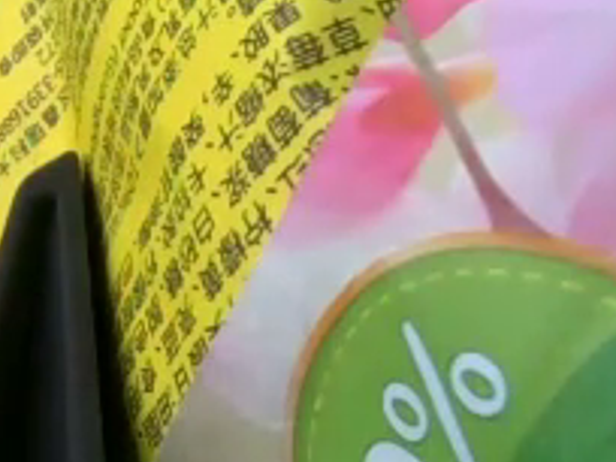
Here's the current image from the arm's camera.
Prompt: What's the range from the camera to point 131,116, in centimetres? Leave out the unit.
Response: 10.3

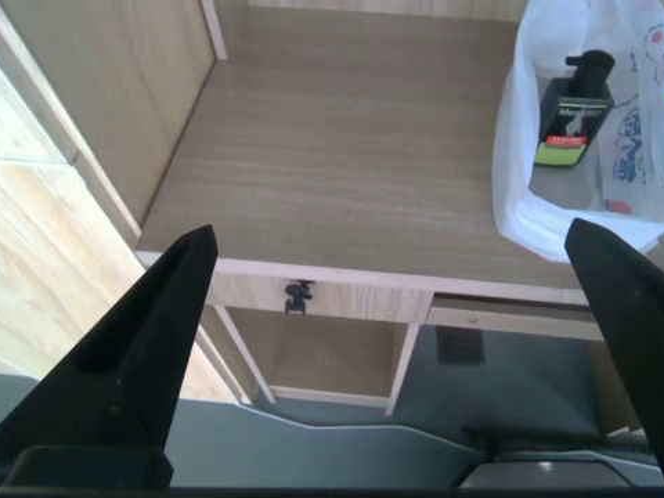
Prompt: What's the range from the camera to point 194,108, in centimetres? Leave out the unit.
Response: 57.6

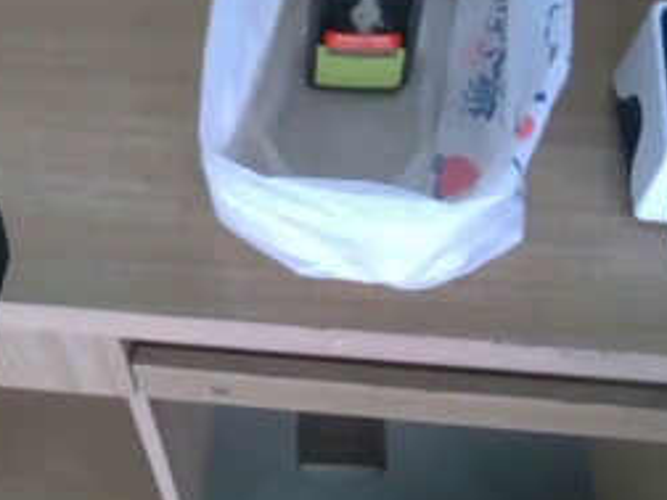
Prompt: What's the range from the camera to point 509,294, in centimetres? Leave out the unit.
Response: 45.5

